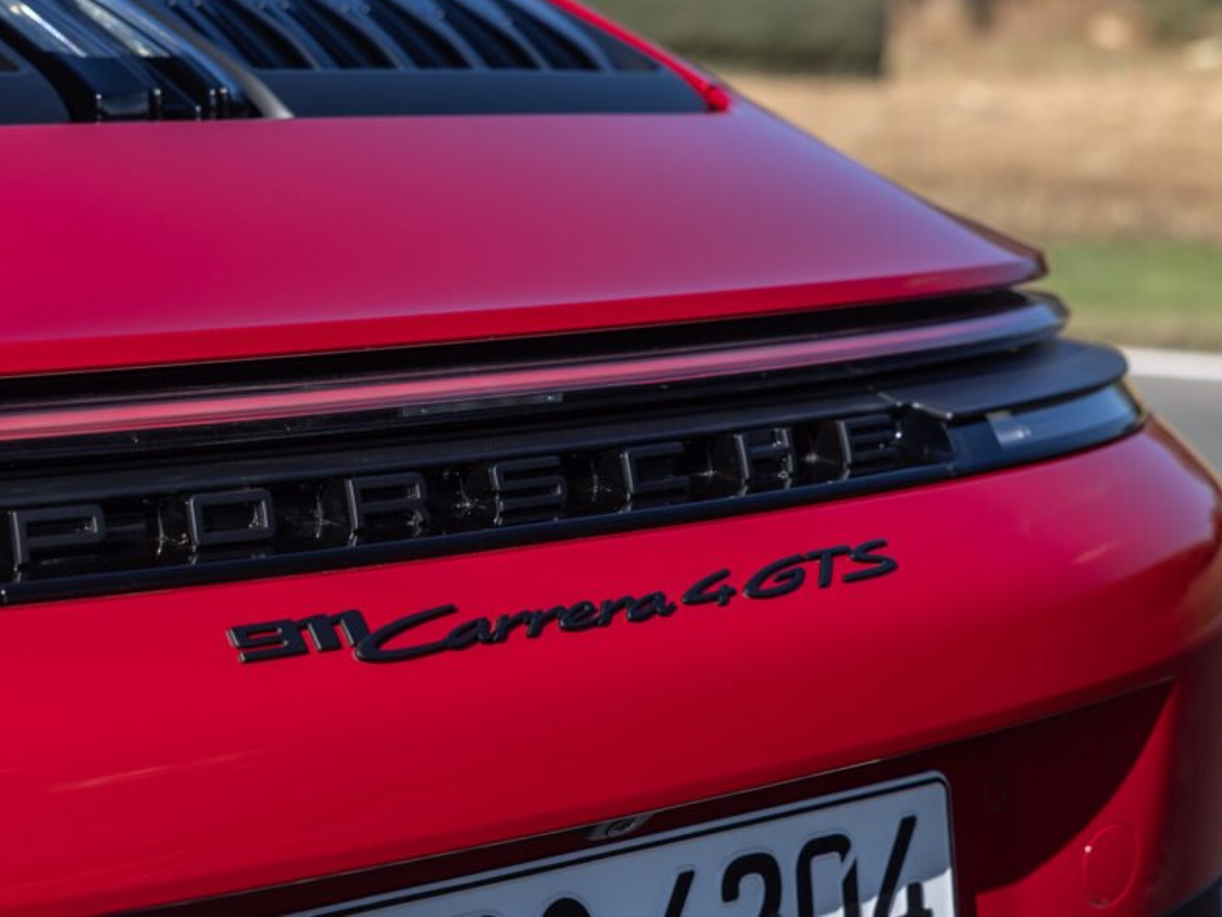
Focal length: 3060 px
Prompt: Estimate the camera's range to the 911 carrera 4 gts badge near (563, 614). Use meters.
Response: In this image, the depth of the 911 carrera 4 gts badge near (563, 614) is roughly 1.60 m.

